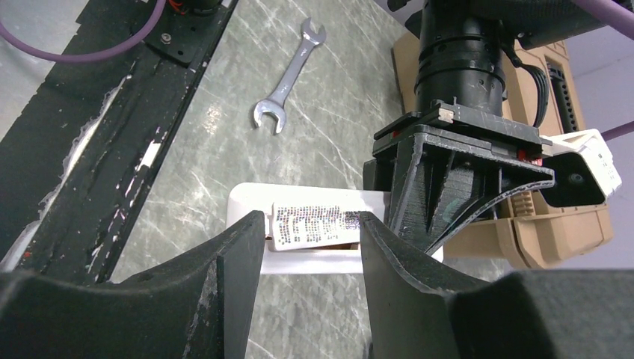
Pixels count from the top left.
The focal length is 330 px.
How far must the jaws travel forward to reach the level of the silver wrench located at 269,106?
28.2 cm
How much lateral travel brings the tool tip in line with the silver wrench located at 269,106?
left: 6.9 cm
